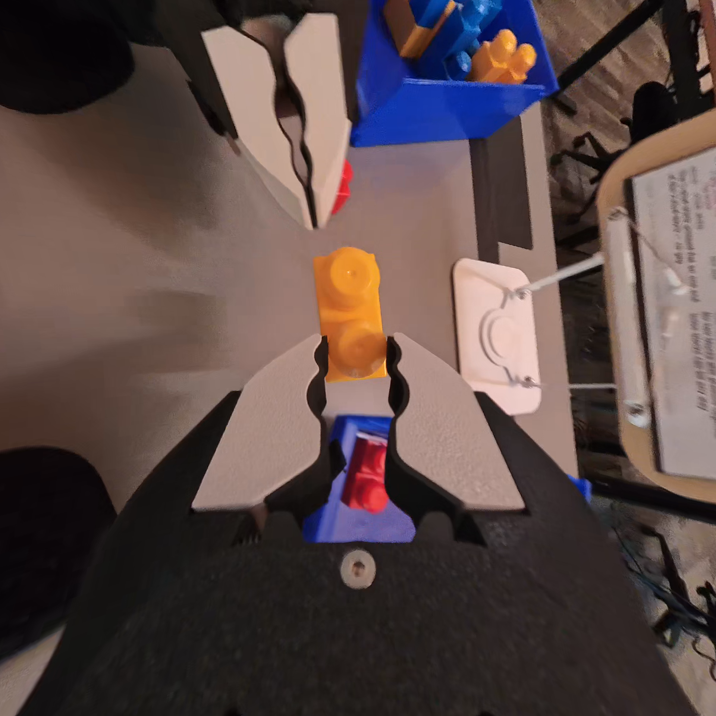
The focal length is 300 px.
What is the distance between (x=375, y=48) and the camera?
39.4 cm

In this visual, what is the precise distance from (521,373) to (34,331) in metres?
0.539

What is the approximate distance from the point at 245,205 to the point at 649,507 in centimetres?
164.6

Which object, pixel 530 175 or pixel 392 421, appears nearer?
pixel 392 421

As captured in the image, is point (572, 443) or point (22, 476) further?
point (572, 443)

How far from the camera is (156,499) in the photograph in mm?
64

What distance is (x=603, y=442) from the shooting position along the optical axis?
1666 mm

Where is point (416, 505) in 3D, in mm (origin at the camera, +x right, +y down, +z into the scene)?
(14, 35, 71)

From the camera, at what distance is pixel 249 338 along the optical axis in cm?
28.8

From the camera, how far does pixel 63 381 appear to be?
8.85 inches

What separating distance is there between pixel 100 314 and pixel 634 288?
1.567ft

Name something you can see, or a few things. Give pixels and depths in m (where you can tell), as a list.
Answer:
- white rectangular base plate (496, 337): 0.430 m
- small red block (343, 188)

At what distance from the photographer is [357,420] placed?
10.49 inches

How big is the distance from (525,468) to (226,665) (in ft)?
0.217

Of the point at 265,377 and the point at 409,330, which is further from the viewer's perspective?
the point at 409,330

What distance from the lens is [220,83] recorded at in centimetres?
14.2

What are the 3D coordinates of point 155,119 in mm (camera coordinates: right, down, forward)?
(-182, -214, 270)

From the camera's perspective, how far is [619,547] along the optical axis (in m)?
1.773
